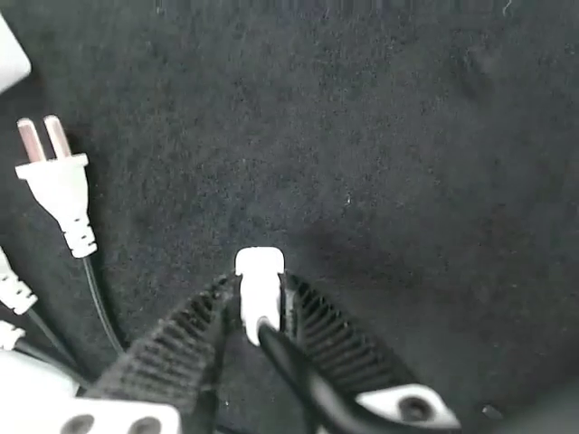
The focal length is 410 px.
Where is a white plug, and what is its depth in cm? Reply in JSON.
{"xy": [260, 266], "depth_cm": 12.7}
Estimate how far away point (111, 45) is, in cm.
16.1
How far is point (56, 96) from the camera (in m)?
0.162
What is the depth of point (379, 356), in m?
0.089
